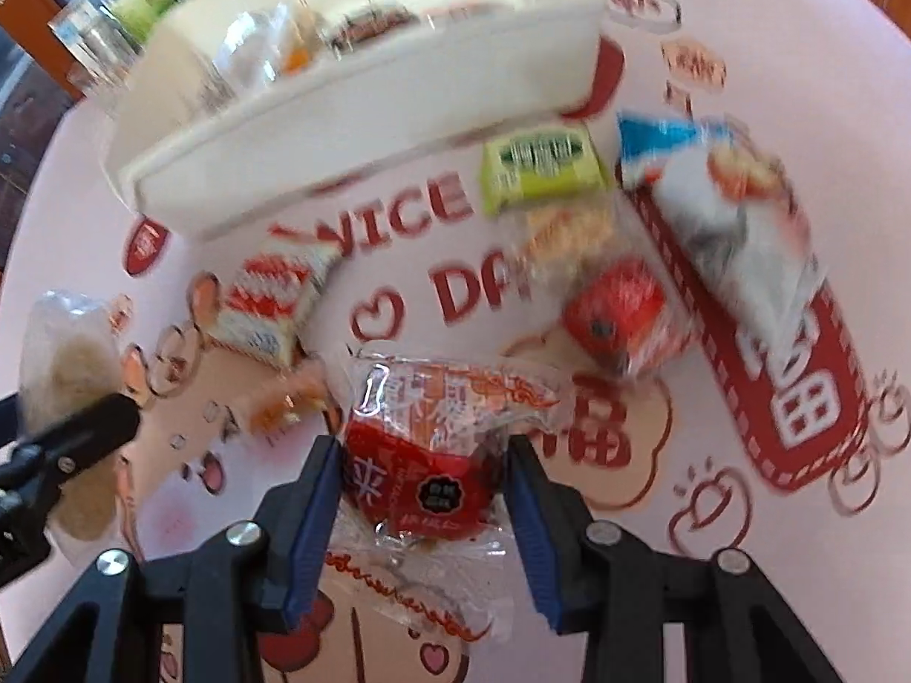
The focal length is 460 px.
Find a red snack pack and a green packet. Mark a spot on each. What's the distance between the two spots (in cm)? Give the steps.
Red snack pack: pixel (425, 432), depth ≈ 10.7 cm
Green packet: pixel (549, 160), depth ≈ 21.9 cm
Offset across the image ≈ 13.0 cm
Depth offset = 21.9 − 10.7 = 11.2 cm
Total distance = √(offset across the image² + depth offset²) = √(13.0² + 11.2²) = 17.2 cm
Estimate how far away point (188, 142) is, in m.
0.200
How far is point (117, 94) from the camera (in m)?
0.404
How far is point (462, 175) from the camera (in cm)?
24.9
